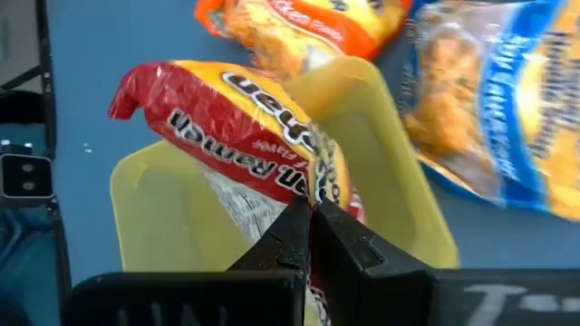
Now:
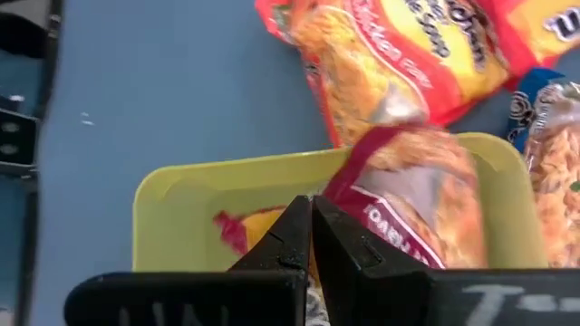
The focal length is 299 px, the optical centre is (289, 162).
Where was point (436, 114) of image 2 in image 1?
hidden
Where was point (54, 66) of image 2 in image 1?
[54, 113]
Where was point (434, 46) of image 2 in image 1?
[333, 4]
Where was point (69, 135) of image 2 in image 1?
[76, 165]
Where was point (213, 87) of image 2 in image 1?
hidden
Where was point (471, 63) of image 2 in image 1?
[370, 10]
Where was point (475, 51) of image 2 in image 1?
[372, 0]
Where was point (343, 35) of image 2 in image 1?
[260, 17]
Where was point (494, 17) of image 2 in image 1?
out of view
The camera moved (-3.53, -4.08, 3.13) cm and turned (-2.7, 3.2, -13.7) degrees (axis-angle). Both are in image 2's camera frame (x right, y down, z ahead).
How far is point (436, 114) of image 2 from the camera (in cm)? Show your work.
Match in image 1: hidden, so can't triangulate
Estimated depth ~ 16.9 cm
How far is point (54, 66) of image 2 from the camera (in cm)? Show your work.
Match in image 1: (54, 113)
Lens distortion: small
Corrected for the turn = (54, 113) rotated by (2.7, -3.2, 13.7) degrees = (44, 36)
Shift in y = 36 - 66 = -30 px
Pixels from centre = 36 - 162 = -126 px
Depth = (focal length * move down - pixels from centre * move ahead) / shift = (299 * (-4.08) - (-126) * 3.13) / (-30) = (-1219.92 - (-394.38)) / (-30) = -825.54 / (-30) = 27.5 cm
